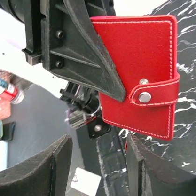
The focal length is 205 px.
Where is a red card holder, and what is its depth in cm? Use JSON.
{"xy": [145, 56], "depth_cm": 15.4}
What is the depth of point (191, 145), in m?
0.46
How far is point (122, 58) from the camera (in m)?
0.17
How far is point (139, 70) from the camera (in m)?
0.16
